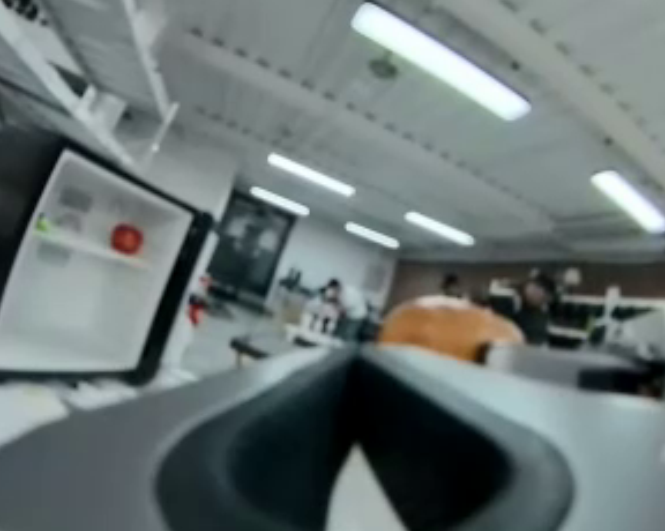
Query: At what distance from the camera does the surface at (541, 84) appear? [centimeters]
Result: The surface at (541, 84) sits about 194.0 centimeters away.
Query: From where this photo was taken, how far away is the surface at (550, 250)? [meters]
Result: That's 4.607 meters.
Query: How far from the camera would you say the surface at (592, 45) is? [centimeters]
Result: 143.7 centimeters or so.
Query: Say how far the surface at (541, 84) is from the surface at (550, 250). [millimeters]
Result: About 3349 millimeters apart.
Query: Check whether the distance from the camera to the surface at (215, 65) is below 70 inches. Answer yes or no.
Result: No
